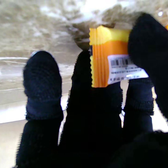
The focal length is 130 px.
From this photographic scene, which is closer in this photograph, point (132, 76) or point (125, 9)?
point (125, 9)

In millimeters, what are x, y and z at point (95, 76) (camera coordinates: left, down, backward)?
(-8, -5, -85)

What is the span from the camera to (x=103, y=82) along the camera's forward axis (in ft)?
0.277

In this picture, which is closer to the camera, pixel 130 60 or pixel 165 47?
pixel 165 47

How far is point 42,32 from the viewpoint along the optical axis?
8.6 cm

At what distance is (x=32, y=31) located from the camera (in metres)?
0.083

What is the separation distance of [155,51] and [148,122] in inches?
2.51

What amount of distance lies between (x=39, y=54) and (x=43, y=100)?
0.089 feet

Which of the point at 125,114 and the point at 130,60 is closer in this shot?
the point at 130,60

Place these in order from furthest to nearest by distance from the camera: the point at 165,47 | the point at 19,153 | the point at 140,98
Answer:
the point at 140,98, the point at 19,153, the point at 165,47

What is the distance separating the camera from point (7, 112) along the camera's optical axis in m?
0.393

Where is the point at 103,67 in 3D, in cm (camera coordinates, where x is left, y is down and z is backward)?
(-1.3, -1.1, -8.3)

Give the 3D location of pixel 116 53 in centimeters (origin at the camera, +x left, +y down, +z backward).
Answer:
(-2.2, -2.0, -8.2)

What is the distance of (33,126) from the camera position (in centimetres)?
8.5

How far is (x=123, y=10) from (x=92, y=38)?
0.98 inches

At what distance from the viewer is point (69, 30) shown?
0.281ft

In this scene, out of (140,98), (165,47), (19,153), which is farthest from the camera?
(140,98)

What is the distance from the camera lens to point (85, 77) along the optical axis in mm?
93

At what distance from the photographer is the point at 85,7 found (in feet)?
0.214

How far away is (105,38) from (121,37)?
0.037ft

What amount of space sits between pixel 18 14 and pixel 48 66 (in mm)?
29

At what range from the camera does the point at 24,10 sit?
2.56 inches
